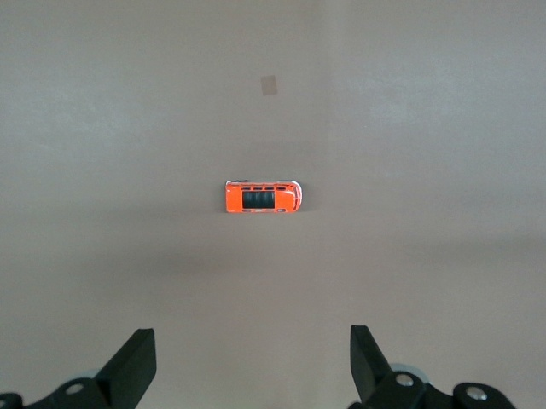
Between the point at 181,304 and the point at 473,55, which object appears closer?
the point at 473,55

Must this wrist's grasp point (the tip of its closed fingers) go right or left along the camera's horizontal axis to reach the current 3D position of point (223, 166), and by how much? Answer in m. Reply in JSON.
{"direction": "left", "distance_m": 0.077}

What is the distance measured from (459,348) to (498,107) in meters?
0.433

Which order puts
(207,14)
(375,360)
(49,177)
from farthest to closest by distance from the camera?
(49,177) → (207,14) → (375,360)

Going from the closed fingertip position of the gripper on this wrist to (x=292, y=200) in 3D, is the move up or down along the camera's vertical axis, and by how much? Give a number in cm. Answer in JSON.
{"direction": "up", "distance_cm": 7.4}

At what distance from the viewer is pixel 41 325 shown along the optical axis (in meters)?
0.619

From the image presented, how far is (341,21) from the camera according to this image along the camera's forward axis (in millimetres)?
508

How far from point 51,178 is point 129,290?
0.781 ft

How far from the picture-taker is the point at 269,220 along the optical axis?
0.573 m

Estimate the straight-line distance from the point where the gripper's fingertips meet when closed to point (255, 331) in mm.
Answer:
481

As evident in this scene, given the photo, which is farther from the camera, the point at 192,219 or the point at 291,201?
the point at 192,219

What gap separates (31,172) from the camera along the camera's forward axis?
56.3 cm

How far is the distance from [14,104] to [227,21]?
377 millimetres

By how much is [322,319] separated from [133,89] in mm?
514

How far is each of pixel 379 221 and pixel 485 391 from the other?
48.9 centimetres

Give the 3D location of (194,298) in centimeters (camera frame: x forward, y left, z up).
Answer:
(60.3, 14.7, -16.6)

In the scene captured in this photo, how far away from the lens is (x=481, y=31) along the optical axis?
0.506m

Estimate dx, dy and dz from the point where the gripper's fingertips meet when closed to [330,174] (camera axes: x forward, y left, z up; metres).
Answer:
(0.390, -0.102, 0.119)

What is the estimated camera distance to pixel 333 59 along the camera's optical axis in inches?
20.43

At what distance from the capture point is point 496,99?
1.720 feet

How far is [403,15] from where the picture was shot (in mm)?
504

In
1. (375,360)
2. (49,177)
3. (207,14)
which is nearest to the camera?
(375,360)

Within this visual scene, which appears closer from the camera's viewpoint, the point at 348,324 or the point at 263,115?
the point at 263,115

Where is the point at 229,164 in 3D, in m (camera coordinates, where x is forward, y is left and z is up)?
(0.556, 0.077, 0.073)

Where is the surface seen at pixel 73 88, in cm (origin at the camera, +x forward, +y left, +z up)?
(53.5, 33.0, 19.6)

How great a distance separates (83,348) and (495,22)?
2.967 feet

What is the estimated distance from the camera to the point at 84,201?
0.572 meters
